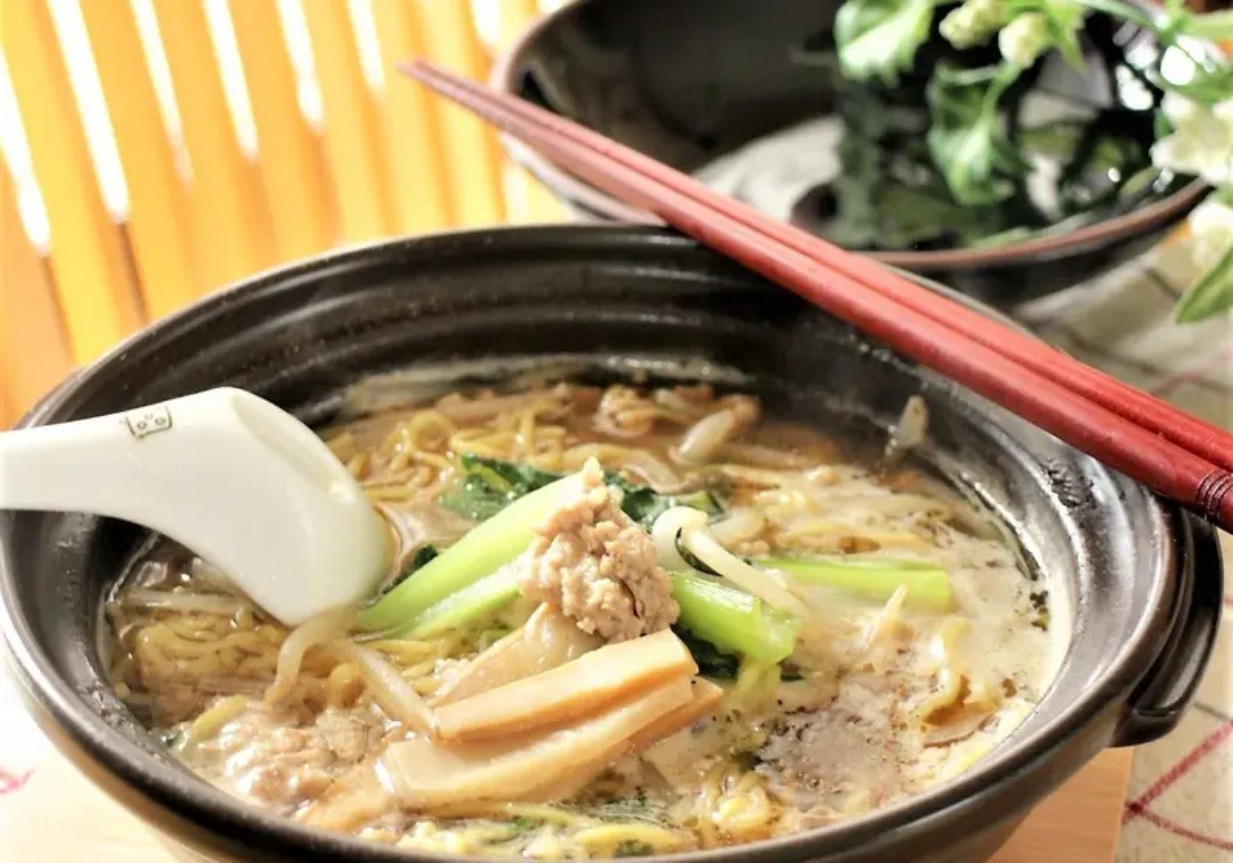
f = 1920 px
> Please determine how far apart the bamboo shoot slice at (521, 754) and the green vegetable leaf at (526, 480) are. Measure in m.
Roughly 0.087 meters in a straight line.
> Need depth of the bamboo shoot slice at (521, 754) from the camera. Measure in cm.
I'd say 33.3 centimeters.
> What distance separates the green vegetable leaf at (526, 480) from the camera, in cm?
Approximately 40.7 centimeters.
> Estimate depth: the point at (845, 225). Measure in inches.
Looks like 21.4 inches.
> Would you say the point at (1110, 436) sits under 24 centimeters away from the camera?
No.
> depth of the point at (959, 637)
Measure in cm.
36.9 centimeters or so.
